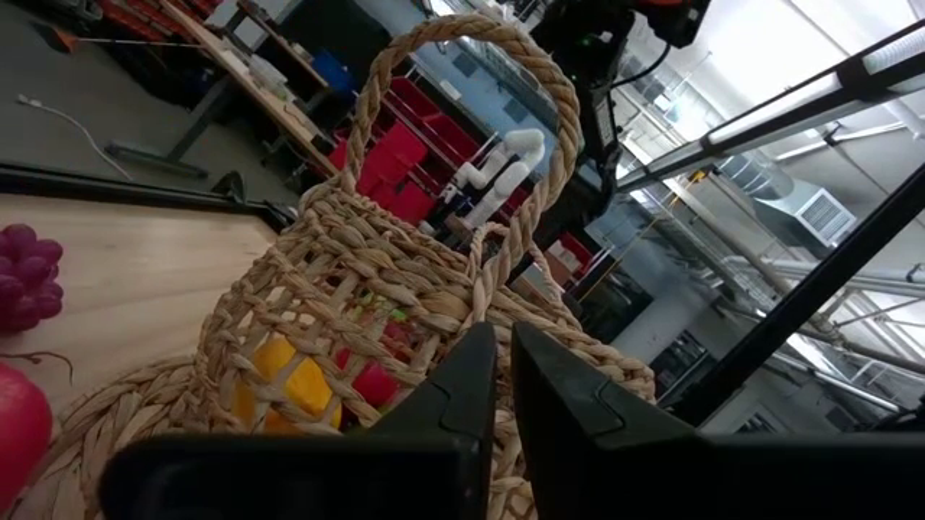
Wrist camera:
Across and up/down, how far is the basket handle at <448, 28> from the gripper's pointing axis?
left 1.9 centimetres / up 8.3 centimetres

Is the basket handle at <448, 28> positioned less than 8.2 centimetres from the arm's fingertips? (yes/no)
no

